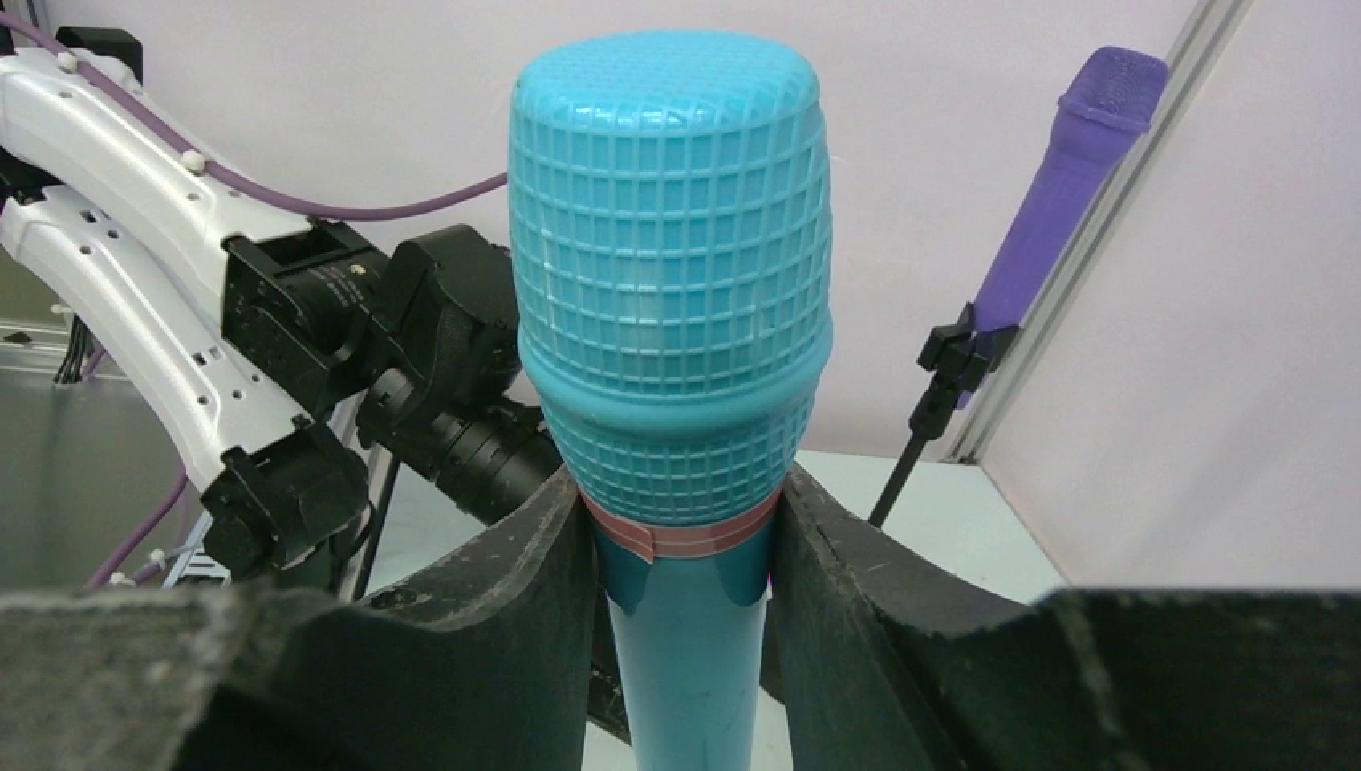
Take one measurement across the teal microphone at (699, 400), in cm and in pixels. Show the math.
True span ≈ 3.6 cm
Opposite edges: (541, 400), (812, 400)
Span in the image = 812 - 541 = 271 px
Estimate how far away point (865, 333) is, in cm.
83.4
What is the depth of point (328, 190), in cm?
64.9
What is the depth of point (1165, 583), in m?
0.668
